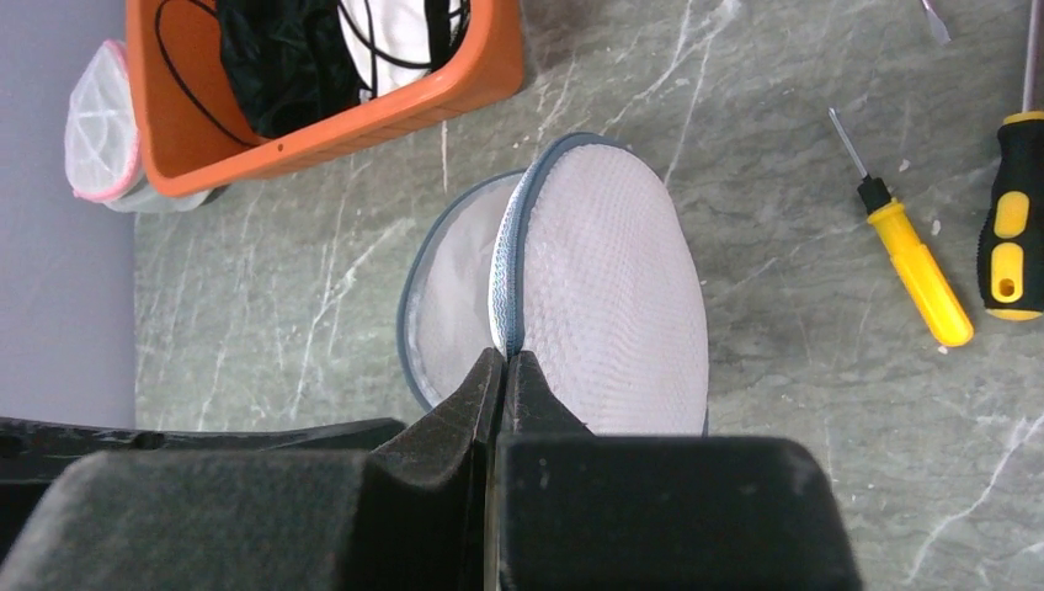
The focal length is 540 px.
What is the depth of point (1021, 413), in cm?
27.7
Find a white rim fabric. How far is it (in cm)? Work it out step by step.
Location: (102, 163)
Edges: (94, 56), (106, 200)
Apparent size = √((106 − 94)² + (200 − 56)²) = 144 px
Actual size ≈ 14.0 cm
Distance = focal length × actual size / apparent size = 540 × 14.0 / 144 = 52.5 cm
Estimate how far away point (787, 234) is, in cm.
33.0
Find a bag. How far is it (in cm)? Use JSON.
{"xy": [553, 273], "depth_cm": 16.1}
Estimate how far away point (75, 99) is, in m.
0.53
